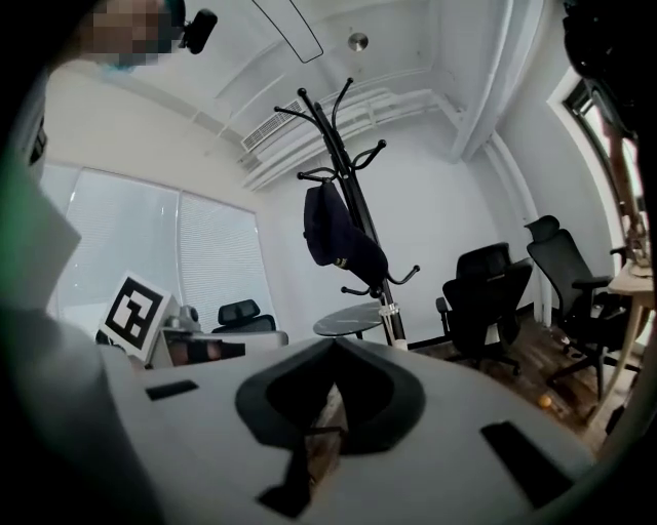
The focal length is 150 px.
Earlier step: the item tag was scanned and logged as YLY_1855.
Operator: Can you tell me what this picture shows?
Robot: It's a wide-angle view of a white-walled office with a dark coat rack holding a cap, black office chairs, a black-and-white marker on a box, and a person partly visible at the upper left.
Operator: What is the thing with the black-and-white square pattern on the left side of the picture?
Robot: It's a white box-like object with a printed square marker on its face.
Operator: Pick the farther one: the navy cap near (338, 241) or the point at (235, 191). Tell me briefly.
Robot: the point at (235, 191)
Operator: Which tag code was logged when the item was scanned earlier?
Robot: YLY_1855
